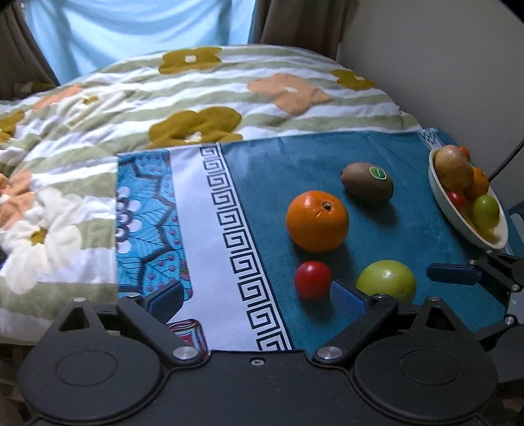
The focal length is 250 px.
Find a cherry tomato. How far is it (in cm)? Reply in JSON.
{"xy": [313, 277], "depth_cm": 19.1}
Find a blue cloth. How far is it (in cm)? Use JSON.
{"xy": [206, 22], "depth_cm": 101.5}
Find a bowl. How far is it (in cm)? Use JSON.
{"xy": [448, 209], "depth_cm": 25.6}
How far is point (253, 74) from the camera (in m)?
0.80
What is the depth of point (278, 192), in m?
0.26
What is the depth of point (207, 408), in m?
0.04
